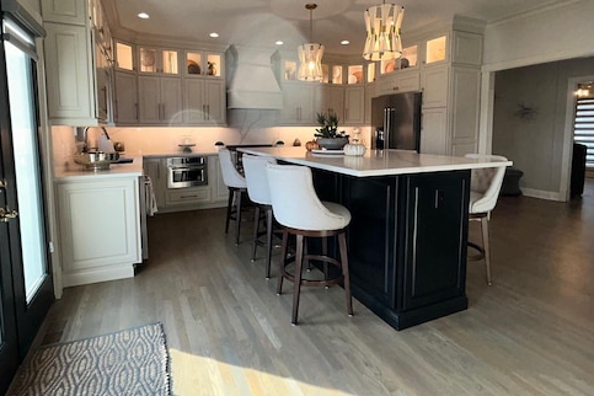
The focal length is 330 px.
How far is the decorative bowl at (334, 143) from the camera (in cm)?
315.4
